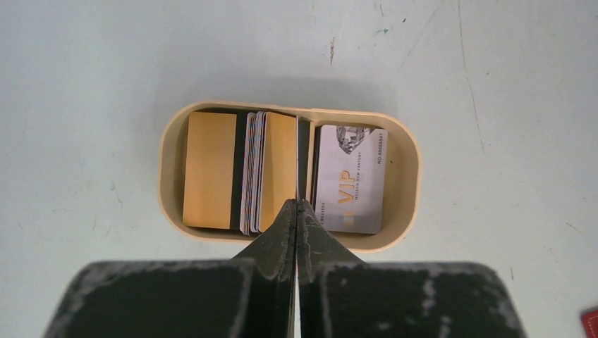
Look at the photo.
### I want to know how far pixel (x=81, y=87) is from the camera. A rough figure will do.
about 26 centimeters

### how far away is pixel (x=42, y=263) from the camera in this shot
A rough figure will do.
about 26 centimeters

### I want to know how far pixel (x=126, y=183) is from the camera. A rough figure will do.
about 26 centimeters

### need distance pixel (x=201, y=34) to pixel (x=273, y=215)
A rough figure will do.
about 17 centimeters

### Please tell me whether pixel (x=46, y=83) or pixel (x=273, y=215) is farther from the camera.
pixel (x=46, y=83)

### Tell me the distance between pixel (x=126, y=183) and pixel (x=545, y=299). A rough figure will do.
about 38 centimeters

